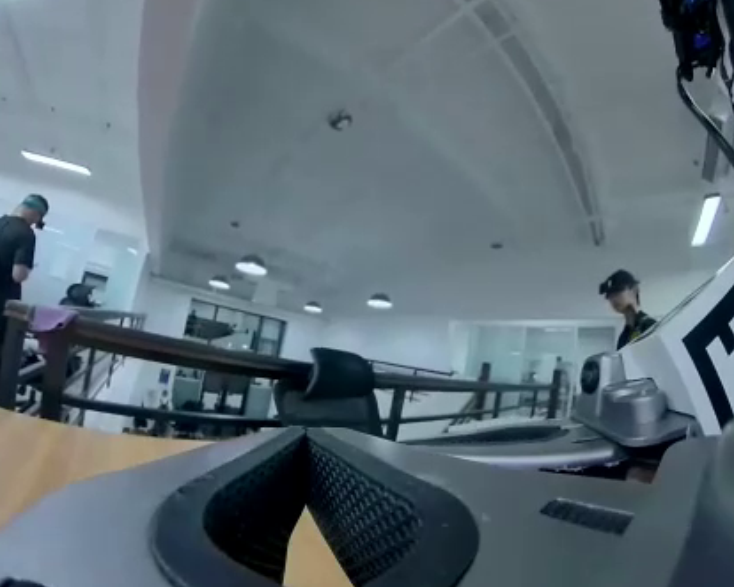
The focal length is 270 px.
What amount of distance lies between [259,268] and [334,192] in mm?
1653

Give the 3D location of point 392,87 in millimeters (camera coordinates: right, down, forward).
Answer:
(307, -1789, 2071)

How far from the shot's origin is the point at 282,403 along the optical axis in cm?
70.5

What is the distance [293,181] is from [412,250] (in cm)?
225.6

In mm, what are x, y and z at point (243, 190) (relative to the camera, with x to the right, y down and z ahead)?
(-1627, -1437, 3256)

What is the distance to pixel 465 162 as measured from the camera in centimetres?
283.3

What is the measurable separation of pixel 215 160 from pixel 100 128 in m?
1.89

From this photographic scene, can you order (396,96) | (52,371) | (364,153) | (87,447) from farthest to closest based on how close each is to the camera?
(364,153)
(396,96)
(52,371)
(87,447)

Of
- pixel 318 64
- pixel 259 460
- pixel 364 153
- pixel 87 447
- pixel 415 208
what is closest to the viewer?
pixel 259 460

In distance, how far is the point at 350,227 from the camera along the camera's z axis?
4077 millimetres

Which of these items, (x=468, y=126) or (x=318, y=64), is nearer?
(x=318, y=64)

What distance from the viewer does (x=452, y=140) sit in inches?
101.61

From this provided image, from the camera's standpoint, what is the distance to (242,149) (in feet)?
8.59

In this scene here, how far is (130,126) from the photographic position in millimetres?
2277

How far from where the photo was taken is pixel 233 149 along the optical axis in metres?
2.60

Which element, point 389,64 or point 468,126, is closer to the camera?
point 389,64

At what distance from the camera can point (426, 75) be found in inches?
76.64

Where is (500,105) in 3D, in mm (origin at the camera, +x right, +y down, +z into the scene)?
(1292, -1671, 2141)

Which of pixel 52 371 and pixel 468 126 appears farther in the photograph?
pixel 468 126

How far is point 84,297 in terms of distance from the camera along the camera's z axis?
4.380 feet

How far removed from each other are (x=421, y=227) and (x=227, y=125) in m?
2.88

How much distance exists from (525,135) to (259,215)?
3537 mm

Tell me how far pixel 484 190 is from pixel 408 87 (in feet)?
5.30
